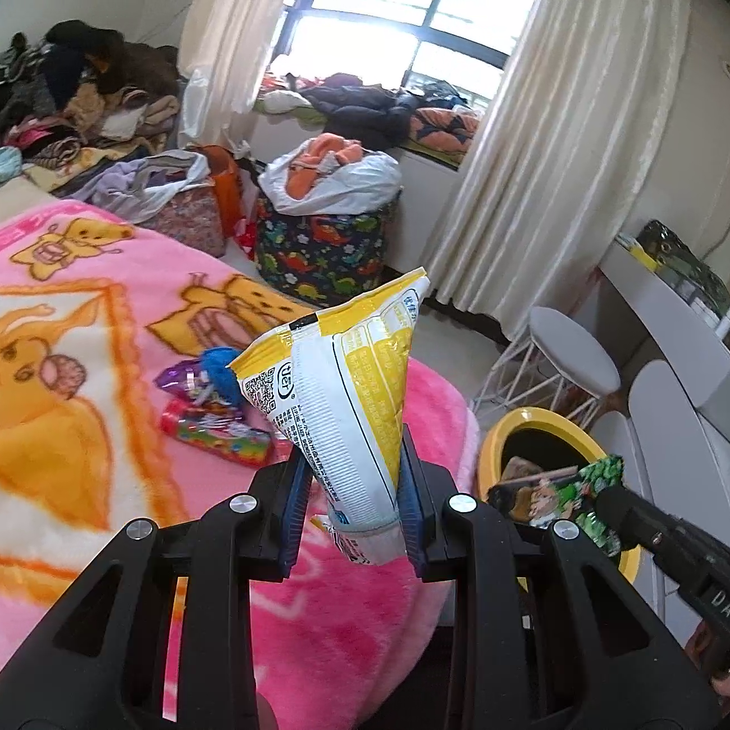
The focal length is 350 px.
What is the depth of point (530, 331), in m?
0.83
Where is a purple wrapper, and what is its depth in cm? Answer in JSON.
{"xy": [183, 377], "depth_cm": 27.0}
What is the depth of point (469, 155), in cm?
105.4
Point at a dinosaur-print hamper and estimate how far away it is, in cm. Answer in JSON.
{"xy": [326, 247], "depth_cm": 113.5}
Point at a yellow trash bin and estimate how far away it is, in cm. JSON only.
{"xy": [528, 419], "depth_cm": 37.9}
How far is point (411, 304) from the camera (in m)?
0.10
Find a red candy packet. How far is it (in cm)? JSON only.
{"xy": [219, 430], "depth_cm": 25.5}
